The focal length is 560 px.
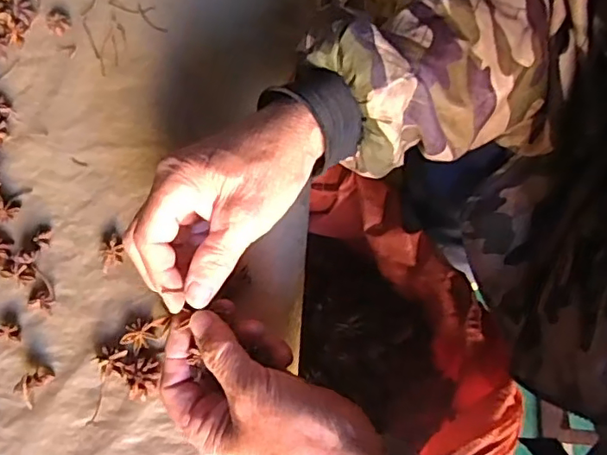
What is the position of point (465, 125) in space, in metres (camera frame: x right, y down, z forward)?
(0.102, -0.065, 0.373)

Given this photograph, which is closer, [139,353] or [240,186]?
[240,186]

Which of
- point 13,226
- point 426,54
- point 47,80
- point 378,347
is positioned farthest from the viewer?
point 378,347

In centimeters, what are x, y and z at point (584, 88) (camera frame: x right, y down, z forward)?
(17.3, -8.6, 37.3)

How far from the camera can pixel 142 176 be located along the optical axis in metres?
0.429

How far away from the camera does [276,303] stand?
0.388m

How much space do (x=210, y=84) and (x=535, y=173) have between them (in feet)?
0.864

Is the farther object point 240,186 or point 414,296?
point 414,296

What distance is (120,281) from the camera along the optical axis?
398 mm

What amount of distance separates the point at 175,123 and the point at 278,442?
0.262 m

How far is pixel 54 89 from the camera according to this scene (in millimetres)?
452

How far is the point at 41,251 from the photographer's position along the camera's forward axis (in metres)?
0.404

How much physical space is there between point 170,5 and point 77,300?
0.841 ft

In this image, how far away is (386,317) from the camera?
649 millimetres

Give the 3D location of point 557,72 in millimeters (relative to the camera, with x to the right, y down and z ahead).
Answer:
(159, -98, 377)

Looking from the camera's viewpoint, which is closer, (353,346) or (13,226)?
(13,226)

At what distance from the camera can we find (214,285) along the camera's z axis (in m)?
0.318

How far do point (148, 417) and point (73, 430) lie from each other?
5.1cm

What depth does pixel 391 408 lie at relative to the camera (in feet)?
2.004

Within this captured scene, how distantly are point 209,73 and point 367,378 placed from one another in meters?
0.360

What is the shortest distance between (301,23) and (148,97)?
0.460 feet

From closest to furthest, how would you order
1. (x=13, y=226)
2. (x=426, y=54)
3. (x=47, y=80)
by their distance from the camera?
(x=426, y=54)
(x=13, y=226)
(x=47, y=80)

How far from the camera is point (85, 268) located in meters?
0.404
